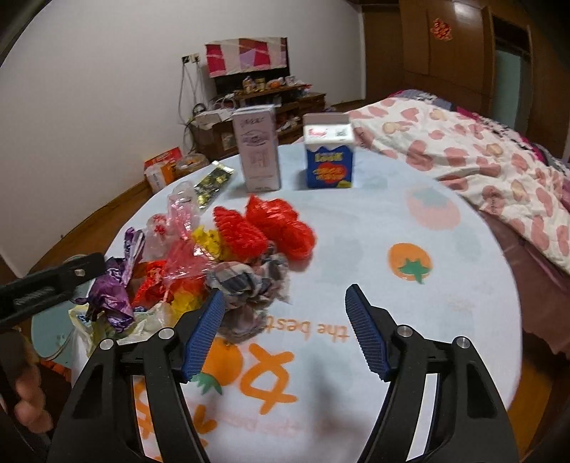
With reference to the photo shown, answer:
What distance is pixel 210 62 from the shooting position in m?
1.39

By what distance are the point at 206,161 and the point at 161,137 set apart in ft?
2.00

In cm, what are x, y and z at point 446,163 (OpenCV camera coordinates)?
(56.7, -24.3, 57.3)

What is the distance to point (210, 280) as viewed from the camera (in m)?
0.16

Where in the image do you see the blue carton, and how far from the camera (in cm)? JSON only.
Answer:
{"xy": [330, 160], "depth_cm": 30.6}

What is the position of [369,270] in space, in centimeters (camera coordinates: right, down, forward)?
(9.2, 3.8, 21.6)

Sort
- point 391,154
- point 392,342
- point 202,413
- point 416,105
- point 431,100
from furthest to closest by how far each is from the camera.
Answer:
point 431,100
point 416,105
point 391,154
point 202,413
point 392,342

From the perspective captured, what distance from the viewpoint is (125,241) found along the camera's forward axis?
0.21 meters

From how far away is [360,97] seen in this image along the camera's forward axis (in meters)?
3.36

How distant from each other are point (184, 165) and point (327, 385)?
170.7 cm

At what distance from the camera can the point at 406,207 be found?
0.28 m

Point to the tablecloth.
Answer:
[463,321]

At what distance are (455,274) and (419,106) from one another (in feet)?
3.67

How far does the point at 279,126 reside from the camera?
78.75 inches

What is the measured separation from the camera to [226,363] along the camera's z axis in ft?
0.53

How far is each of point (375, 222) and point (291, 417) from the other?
0.24 metres

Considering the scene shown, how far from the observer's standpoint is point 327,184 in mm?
333

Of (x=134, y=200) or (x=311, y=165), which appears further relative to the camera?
(x=134, y=200)

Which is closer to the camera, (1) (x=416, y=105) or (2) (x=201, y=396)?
(2) (x=201, y=396)
